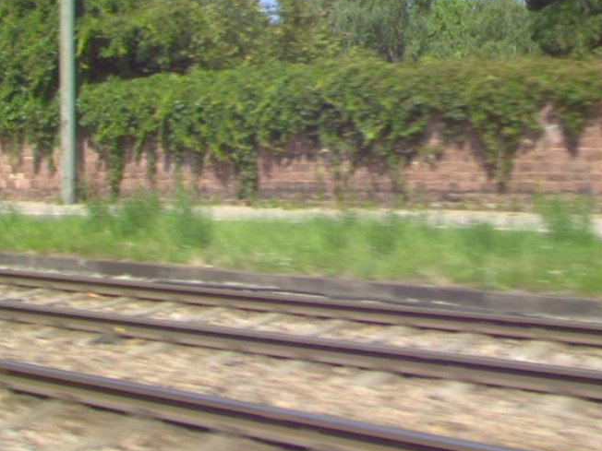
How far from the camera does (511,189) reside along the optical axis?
15.5 m

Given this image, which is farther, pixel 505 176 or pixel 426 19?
pixel 426 19

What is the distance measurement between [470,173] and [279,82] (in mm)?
4208

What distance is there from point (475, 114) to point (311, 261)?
6684 millimetres

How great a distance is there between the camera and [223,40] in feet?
67.6

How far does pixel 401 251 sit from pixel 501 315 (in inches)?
74.6

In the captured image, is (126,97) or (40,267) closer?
(40,267)

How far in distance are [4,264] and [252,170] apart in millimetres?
6966

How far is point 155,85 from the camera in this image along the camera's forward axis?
63.3ft

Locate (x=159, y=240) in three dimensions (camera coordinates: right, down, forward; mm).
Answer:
(-1772, 163, 11455)

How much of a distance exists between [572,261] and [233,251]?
150 inches

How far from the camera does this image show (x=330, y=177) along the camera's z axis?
1739 cm

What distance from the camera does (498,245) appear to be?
32.1ft

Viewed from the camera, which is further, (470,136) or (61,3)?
(61,3)

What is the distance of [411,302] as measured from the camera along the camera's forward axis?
846 cm

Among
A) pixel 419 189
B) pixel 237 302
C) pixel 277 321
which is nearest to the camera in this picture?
pixel 277 321

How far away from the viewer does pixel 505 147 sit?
607 inches

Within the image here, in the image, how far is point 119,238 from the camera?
11981 mm

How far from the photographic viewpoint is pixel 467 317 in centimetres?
741

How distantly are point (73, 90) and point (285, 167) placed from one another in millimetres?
5459

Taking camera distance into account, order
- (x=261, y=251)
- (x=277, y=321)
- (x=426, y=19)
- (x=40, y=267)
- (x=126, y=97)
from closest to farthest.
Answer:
(x=277, y=321) → (x=261, y=251) → (x=40, y=267) → (x=126, y=97) → (x=426, y=19)

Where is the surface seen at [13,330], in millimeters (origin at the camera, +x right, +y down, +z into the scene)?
(-2431, 846, 7826)

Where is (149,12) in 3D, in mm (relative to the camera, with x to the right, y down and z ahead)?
(-3405, -4621, 20213)
